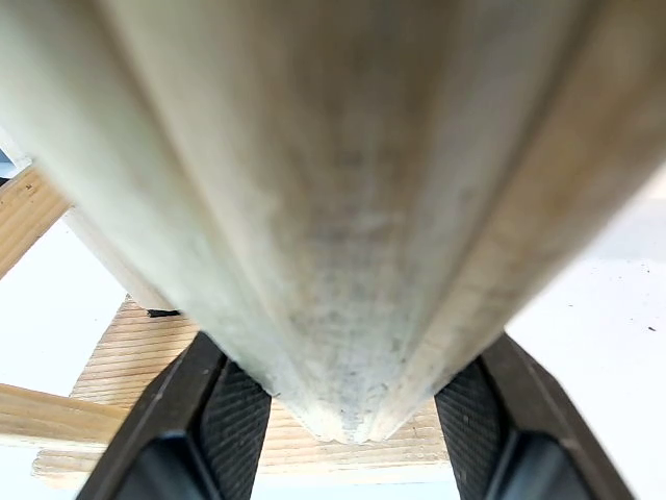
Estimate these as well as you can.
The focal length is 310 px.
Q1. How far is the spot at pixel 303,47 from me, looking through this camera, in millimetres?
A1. 33

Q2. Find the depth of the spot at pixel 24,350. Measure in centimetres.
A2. 26.0

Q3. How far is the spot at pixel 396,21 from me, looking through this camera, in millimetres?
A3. 32

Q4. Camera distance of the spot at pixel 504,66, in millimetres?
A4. 34

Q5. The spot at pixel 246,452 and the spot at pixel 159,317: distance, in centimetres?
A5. 21.0

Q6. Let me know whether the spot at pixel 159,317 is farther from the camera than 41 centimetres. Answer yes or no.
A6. no

